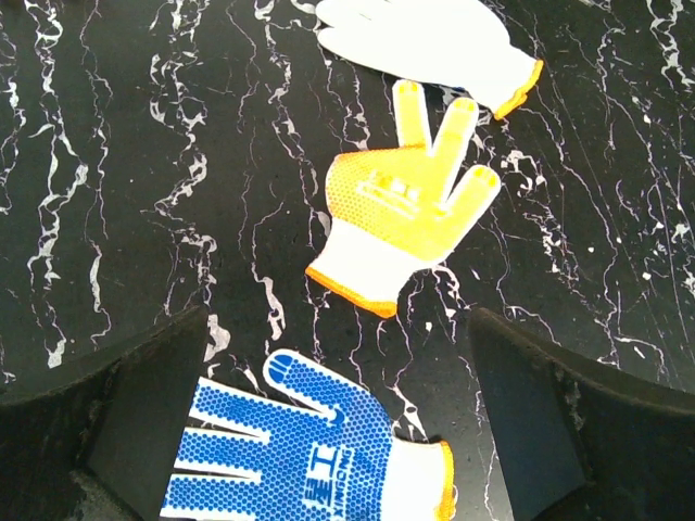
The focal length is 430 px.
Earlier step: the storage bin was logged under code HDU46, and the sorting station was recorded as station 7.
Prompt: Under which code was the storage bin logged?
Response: The storage bin was logged under code HDU46.

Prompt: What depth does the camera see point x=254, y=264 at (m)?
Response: 0.36 metres.

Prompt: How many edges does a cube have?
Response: A cube has twelve edges.

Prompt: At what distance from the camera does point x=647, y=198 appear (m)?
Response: 0.37 metres.

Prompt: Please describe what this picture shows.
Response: The picture shows three work gloves, one with a blue dotted palm, one with a yellow palm and one that appears plain white, lying on a black marbled surface between the dark jaws of a gripper.

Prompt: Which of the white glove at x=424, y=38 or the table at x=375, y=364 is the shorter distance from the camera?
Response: The table.

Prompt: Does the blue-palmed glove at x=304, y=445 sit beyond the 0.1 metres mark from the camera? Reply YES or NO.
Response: YES.

